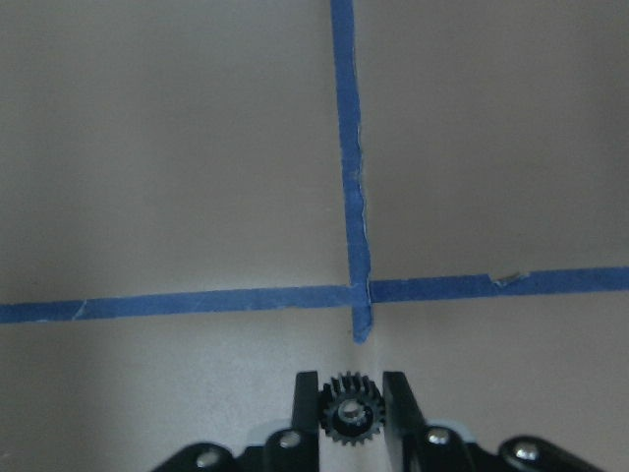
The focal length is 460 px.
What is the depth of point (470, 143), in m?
0.195
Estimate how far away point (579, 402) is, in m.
0.191
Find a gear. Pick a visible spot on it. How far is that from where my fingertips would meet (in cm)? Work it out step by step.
Where the fingertips would meet: at (350, 400), depth: about 16.0 cm
Gear: at (350, 400), depth: about 15.6 cm
Ahead = object depth - fingertip depth = 15.6 - 16.0 = -0.4 cm
Right of the fingertips: about 0.0 cm
Down from the fingertips: about -0.1 cm
Total distance = sqrt(ahead^2 + right^2 + down^2) = sqrt((-0.4)^2 + 0.0^2 + (-0.1)^2) = 0.4 cm
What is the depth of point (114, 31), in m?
0.220
